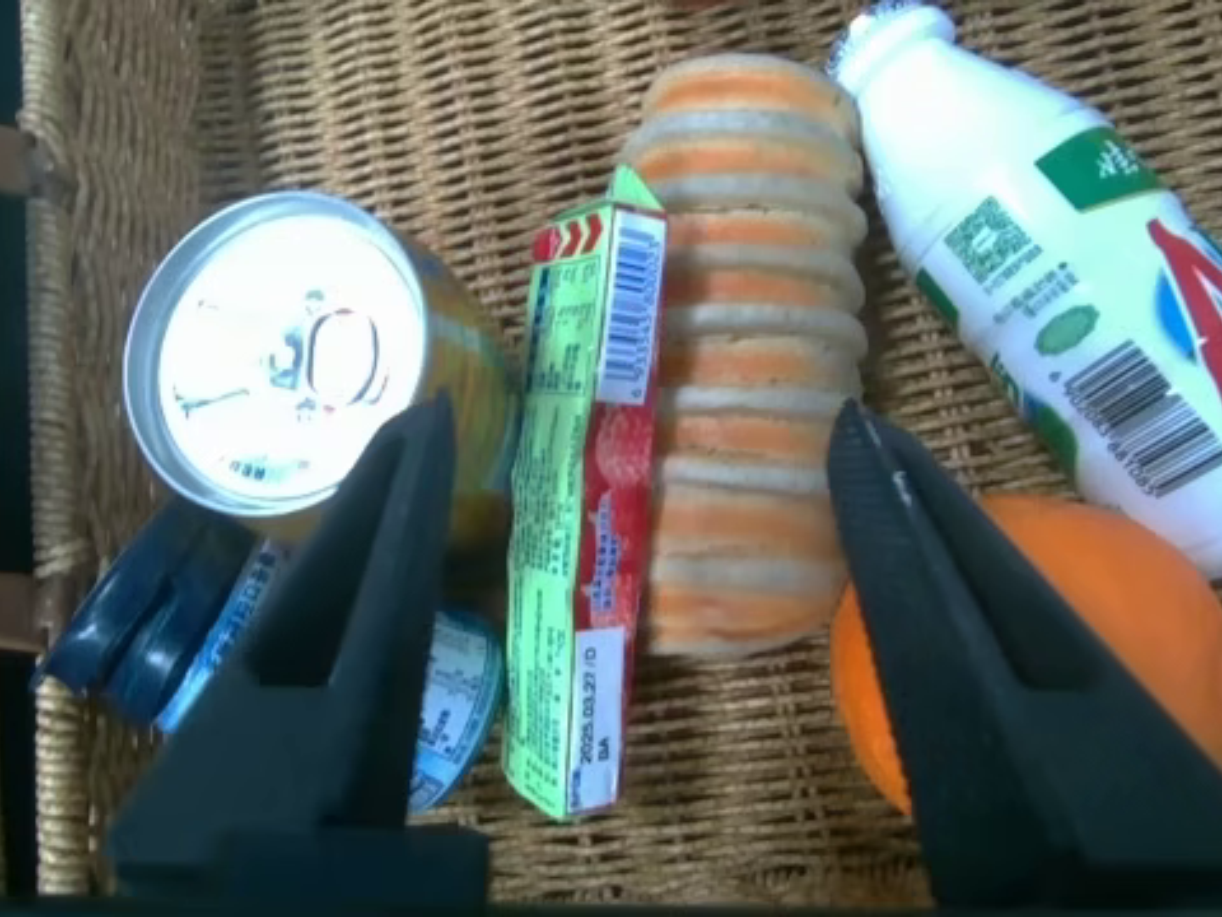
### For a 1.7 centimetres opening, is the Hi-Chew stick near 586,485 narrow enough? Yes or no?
No

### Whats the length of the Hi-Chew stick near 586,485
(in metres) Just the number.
0.129

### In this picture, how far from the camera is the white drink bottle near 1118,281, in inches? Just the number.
6.5

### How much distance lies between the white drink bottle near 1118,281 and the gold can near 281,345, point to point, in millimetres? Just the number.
164

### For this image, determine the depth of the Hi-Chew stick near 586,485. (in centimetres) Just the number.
17.0

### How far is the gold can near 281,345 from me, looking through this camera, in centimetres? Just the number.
14.9

